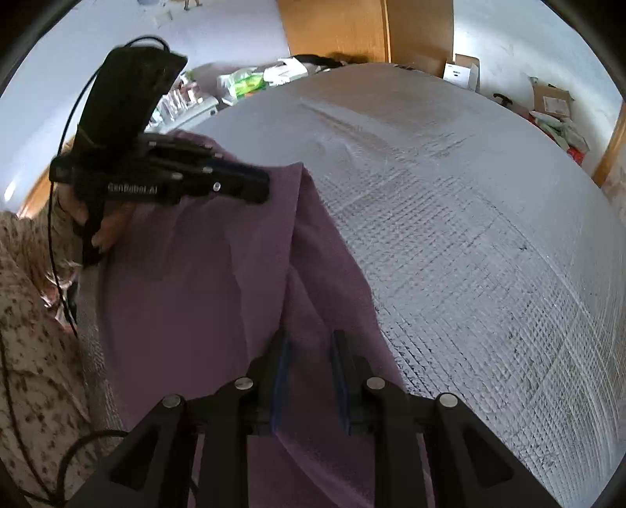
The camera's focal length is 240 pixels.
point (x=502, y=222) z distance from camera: 14.9 centimetres.
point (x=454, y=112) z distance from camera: 23.7 centimetres.
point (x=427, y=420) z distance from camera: 6.2 centimetres.
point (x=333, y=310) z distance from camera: 13.6 centimetres.
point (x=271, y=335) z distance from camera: 12.6 centimetres.
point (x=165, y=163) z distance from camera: 12.4 centimetres.
